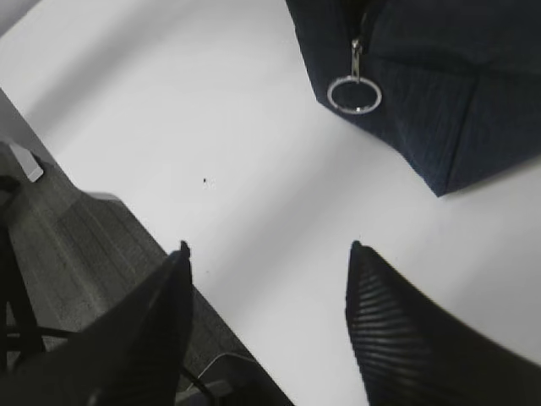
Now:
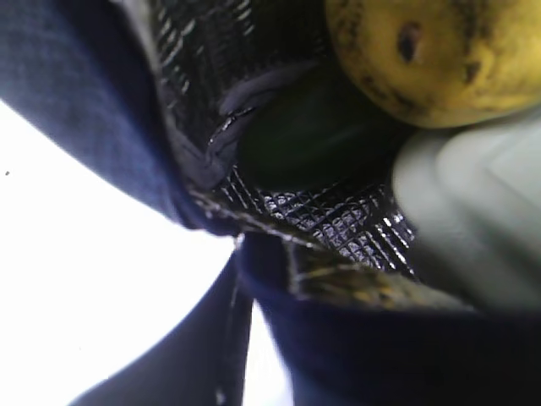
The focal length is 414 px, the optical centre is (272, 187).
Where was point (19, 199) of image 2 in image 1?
[217, 184]
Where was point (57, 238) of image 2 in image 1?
[251, 194]
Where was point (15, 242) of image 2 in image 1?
[225, 205]
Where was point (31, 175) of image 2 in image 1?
[219, 169]
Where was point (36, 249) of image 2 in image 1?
[240, 204]
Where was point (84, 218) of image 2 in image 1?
[262, 178]
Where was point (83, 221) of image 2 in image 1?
[262, 180]
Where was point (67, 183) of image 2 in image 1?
[243, 165]
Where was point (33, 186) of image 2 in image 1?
[223, 174]
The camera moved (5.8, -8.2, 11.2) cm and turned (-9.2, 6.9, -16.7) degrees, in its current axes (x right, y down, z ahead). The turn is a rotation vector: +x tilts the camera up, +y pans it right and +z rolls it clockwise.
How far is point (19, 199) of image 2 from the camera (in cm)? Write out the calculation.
In image 1: (217, 184)
Lens distortion: small
Without the rotation = (217, 184) rotated by (9.2, -6.9, 16.7) degrees = (178, 93)
Shift in x = 178 - 19 = 159 px
Pixels from centre = 178 - 272 = -94 px
Depth = (focal length × move right - pixels from centre × move ahead) / shift = (414 × 5.8 - (-94) × 11.2) / 159 = (2401.2 - (-1052.8)) / 159 = 3454 / 159 = 21.7 cm
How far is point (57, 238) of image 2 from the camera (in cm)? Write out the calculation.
In image 1: (251, 194)
Lens distortion: small
Without the rotation = (251, 194) rotated by (9.2, -6.9, 16.7) degrees = (209, 114)
Shift in x = 209 - 57 = 152 px
Pixels from centre = 209 - 272 = -63 px
Depth = (focal length × move right - pixels from centre × move ahead) / shift = (414 × 5.8 - (-63) × 11.2) / 152 = (2401.2 - (-705.6)) / 152 = 3106.8 / 152 = 20.4 cm
